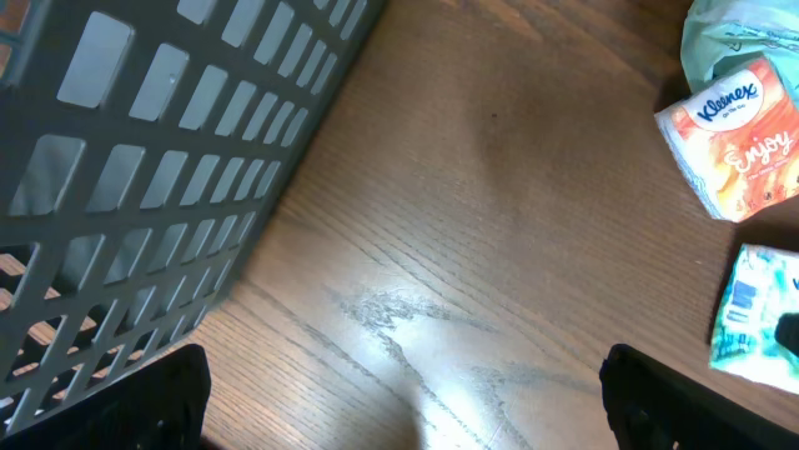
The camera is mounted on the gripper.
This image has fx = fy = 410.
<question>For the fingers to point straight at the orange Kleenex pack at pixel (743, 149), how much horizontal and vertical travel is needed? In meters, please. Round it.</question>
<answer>It needs 0.18 metres to the right and 0.02 metres up.</answer>
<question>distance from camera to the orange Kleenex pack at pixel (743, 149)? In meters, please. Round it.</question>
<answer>Its depth is about 0.21 metres.</answer>
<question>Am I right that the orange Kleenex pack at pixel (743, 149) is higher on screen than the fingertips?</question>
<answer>Yes.</answer>
